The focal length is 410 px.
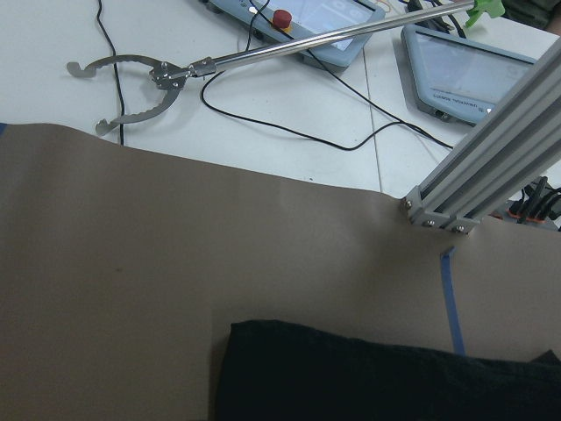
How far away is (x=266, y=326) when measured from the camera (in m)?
0.296

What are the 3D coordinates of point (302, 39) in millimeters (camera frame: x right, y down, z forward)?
(33, -258, 606)

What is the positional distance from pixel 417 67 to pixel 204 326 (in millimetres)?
585

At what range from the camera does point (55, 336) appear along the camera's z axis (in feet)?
0.862

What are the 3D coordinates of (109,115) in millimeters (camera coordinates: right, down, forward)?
(-211, -120, 501)

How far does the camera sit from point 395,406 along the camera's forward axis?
0.283 metres

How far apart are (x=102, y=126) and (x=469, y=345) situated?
444mm

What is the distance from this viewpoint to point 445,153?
24.82 inches

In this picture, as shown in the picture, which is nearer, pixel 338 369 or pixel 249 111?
pixel 338 369

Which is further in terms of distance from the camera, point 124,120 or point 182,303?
point 124,120

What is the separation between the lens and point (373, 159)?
584 millimetres

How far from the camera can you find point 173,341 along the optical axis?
28.1 centimetres

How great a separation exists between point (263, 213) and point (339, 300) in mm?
98

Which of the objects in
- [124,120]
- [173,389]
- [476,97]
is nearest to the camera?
[173,389]

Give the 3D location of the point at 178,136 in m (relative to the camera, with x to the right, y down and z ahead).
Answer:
(-0.129, -0.096, 0.512)

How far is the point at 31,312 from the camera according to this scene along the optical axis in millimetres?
266

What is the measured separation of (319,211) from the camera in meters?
0.374

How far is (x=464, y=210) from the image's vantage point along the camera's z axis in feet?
1.216

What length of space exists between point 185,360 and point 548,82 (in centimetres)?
29.9

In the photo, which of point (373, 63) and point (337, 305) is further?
point (373, 63)

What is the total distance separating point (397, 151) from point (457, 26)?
0.407m

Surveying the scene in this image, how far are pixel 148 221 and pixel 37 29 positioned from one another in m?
0.403

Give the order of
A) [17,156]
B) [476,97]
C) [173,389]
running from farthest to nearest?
[476,97], [17,156], [173,389]
